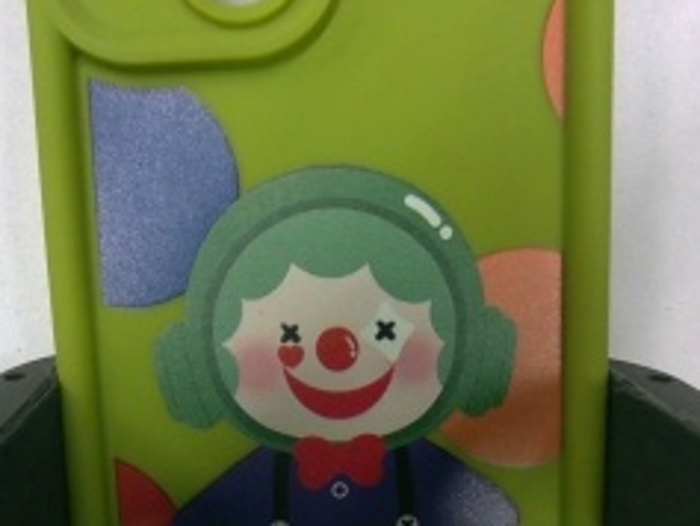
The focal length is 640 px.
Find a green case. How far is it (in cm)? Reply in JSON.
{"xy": [323, 152], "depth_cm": 7.3}
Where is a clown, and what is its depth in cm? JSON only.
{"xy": [341, 341], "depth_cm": 7.6}
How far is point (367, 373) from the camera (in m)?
0.08
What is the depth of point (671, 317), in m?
0.10
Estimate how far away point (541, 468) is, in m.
0.08
